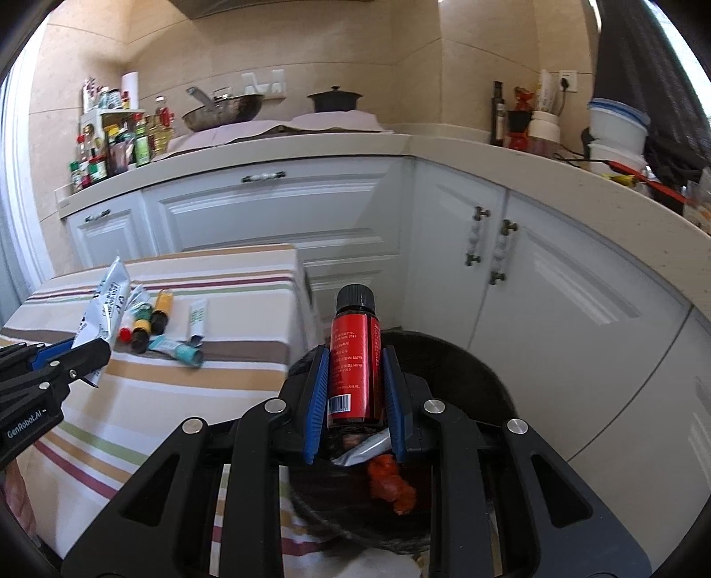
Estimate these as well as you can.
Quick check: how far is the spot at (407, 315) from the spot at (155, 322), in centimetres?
82.0
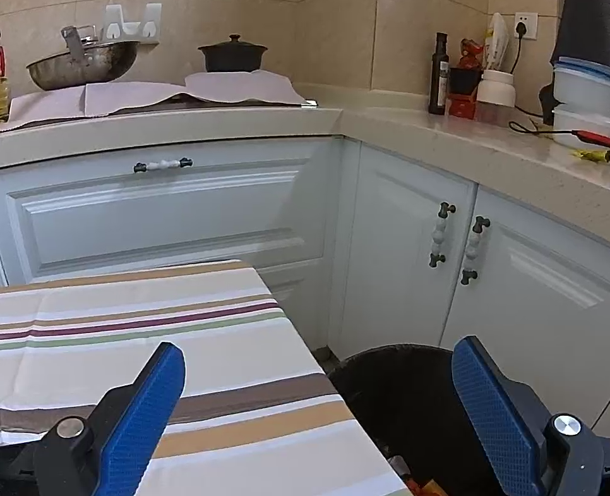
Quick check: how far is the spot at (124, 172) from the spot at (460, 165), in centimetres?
61.4
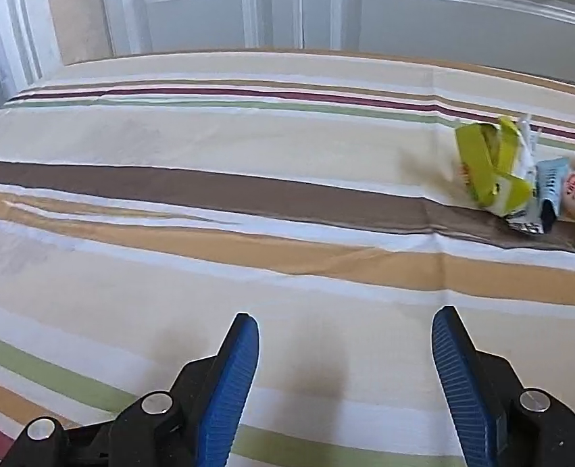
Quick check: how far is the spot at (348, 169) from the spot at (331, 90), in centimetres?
11.4
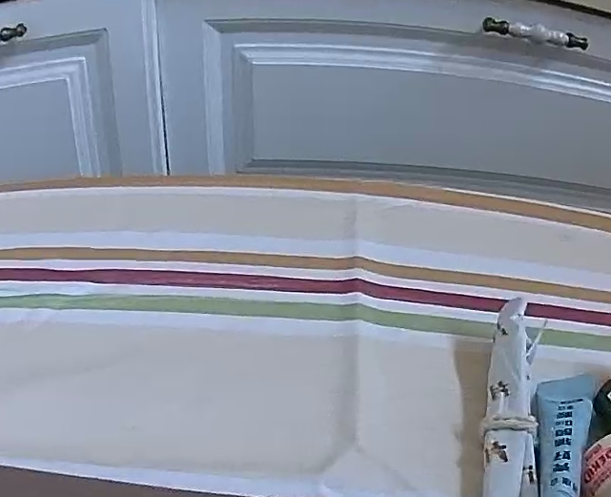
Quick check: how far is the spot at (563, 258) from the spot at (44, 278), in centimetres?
27.2
